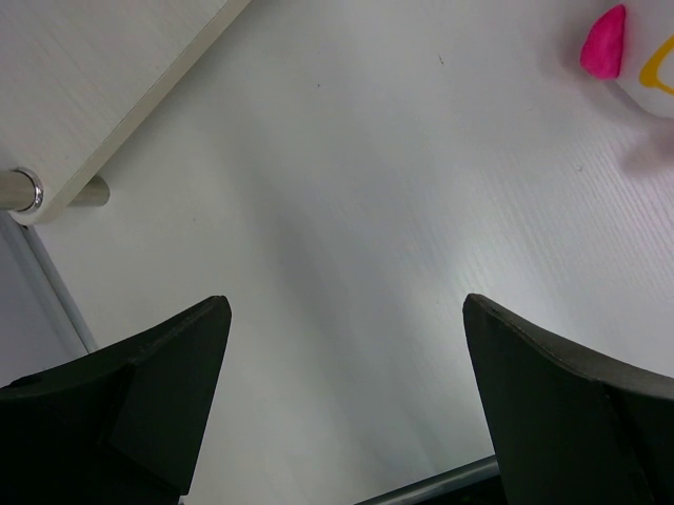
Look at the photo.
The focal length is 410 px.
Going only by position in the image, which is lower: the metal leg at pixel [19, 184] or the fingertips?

The fingertips

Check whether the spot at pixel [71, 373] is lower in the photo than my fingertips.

Yep

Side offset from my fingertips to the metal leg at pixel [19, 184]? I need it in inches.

8.0 inches left

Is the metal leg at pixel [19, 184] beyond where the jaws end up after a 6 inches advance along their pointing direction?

Nope

